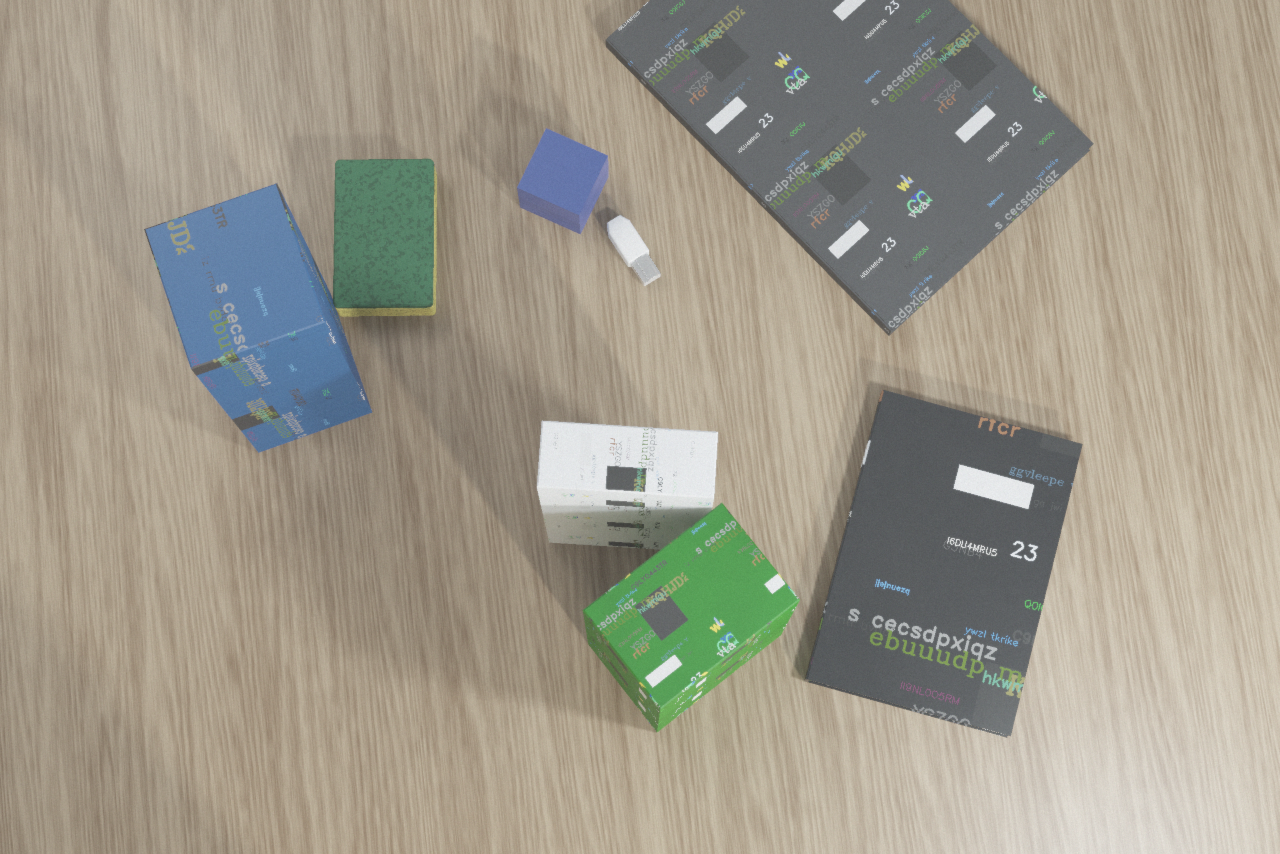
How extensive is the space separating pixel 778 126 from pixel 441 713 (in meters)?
0.40

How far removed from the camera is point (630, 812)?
1.34 m

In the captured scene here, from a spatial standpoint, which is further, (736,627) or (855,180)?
(855,180)

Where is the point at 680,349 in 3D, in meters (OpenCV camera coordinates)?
(0.024, -0.046, 1.398)

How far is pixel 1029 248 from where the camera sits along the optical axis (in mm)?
1411

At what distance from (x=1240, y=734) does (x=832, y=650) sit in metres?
0.24

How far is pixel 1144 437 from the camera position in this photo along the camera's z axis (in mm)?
1388

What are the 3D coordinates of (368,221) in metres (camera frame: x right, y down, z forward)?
(-0.159, -0.120, 1.387)

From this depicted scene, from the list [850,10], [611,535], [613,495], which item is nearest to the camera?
[613,495]

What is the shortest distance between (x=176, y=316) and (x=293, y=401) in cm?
13.7

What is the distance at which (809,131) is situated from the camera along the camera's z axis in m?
1.41

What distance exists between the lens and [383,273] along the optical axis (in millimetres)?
1380

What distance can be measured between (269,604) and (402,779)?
12.7cm

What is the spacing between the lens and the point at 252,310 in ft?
3.86

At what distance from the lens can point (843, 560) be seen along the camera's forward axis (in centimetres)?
135.9

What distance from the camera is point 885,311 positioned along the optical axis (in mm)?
1390

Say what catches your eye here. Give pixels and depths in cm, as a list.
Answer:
- block (563,181): 137.7 cm
- plug (632,249): 139.8 cm

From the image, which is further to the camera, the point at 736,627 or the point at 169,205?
the point at 169,205
